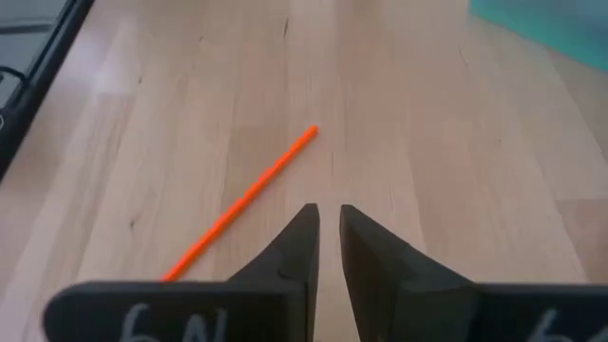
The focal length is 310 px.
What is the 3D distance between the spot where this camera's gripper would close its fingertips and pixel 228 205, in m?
0.14

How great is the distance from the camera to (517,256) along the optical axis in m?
0.20

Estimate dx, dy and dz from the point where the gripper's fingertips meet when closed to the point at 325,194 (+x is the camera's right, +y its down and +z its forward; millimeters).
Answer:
(5, -1, 116)

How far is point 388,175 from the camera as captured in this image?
0.23 meters

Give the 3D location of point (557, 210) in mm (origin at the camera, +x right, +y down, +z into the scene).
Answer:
(172, 27, 207)

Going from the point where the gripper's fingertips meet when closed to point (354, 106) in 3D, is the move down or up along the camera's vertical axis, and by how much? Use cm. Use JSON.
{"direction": "up", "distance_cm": 7.2}

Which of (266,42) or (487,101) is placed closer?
(487,101)

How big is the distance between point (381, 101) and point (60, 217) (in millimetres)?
270

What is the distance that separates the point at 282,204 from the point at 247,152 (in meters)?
0.06

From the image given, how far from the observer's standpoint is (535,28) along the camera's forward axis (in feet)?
0.92

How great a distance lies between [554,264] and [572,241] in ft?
0.07

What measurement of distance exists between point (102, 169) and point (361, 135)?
0.21 metres

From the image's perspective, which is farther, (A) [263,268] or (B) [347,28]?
(B) [347,28]

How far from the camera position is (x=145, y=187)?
0.24 metres

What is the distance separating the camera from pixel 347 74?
28.2 centimetres

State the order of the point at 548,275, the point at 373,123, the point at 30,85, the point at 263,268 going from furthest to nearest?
1. the point at 30,85
2. the point at 373,123
3. the point at 548,275
4. the point at 263,268

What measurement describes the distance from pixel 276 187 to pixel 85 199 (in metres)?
0.15

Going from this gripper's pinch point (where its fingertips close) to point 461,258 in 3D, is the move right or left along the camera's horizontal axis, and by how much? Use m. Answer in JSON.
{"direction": "right", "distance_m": 0.090}

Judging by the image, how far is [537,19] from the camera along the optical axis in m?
0.28

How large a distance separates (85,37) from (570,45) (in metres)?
0.48

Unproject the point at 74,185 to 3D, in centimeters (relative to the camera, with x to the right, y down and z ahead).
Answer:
(-18.4, 1.2, 24.5)

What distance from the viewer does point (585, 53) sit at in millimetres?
265

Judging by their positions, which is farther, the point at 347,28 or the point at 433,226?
the point at 347,28

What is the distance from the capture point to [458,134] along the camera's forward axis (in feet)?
0.80

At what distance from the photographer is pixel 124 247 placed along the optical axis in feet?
0.71

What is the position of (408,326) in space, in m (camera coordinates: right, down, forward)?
(0.019, 0.028, 0.056)

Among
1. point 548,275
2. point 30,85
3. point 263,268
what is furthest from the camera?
point 30,85
